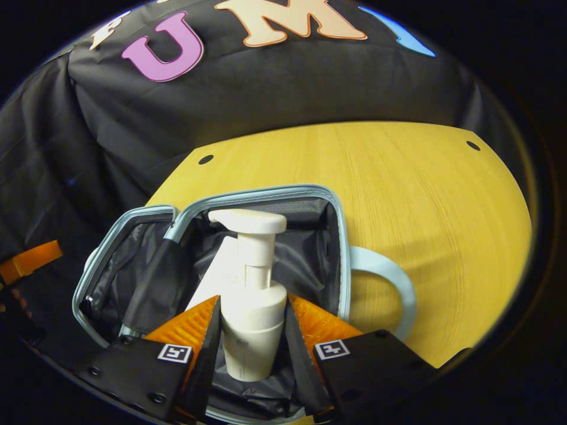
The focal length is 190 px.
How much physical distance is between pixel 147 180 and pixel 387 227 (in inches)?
34.67

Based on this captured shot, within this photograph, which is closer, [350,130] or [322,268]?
[322,268]

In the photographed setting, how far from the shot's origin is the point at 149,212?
0.306m

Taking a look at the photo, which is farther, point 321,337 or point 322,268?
point 322,268

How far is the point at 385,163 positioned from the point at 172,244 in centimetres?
43.4

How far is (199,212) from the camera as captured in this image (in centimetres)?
27.5

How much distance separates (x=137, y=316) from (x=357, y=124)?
0.709 metres

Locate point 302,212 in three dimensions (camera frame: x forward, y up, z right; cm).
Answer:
(24.5, 0.0, 2.5)

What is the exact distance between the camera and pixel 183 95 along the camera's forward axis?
43.0 centimetres

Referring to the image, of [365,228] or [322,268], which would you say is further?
[365,228]

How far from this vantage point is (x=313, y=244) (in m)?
0.250

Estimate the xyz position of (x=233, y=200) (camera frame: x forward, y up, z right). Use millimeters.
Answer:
(261, 19, -70)

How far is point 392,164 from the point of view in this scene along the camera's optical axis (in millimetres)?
350

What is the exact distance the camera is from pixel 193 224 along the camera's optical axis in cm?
27.2

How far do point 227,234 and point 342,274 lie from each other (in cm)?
20.3

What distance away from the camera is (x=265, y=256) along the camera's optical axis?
0.100 metres

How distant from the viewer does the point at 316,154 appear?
0.417 m

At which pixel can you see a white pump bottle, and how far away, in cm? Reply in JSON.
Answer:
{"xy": [251, 295], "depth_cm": 10.0}

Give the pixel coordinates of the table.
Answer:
(434, 195)
